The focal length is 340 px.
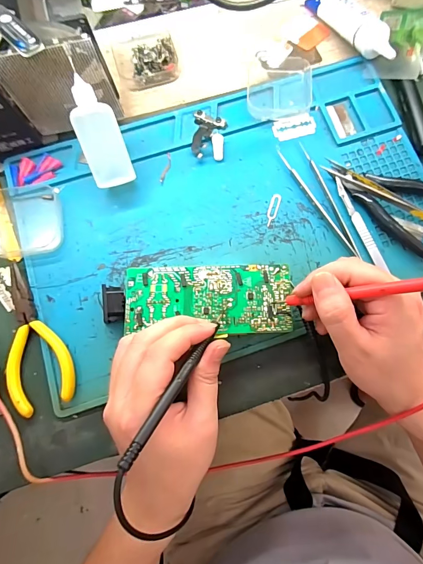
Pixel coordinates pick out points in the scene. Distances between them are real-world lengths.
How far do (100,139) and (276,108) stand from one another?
16.9 centimetres

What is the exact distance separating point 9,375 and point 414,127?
0.425 metres

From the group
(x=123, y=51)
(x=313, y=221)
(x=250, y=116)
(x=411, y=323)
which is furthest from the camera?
(x=123, y=51)

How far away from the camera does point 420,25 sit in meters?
0.330

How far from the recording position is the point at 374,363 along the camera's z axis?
215mm

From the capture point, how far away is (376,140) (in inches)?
12.79

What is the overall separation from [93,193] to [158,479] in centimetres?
25.1

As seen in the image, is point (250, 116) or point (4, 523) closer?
point (250, 116)

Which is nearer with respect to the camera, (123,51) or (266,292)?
(266,292)

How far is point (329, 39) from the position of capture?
367 millimetres

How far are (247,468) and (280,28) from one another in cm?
52.5

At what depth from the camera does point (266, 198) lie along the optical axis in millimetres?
322

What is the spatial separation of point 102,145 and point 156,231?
8.3 cm

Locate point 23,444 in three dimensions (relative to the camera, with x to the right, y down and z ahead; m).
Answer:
(-0.143, 0.128, 0.287)

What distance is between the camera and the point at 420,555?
1.202ft

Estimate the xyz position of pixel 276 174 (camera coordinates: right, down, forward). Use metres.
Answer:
(0.065, -0.103, 0.327)

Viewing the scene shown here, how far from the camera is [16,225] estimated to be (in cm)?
34.3

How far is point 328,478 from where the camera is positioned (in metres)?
0.437

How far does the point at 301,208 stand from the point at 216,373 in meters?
0.173

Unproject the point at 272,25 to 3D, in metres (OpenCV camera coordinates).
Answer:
(0.070, -0.276, 0.373)

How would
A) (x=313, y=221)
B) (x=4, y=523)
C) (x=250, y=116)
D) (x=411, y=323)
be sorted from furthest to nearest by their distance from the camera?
(x=4, y=523) → (x=250, y=116) → (x=313, y=221) → (x=411, y=323)

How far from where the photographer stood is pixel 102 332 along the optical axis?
1.008 ft

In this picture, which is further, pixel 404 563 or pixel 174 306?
pixel 404 563
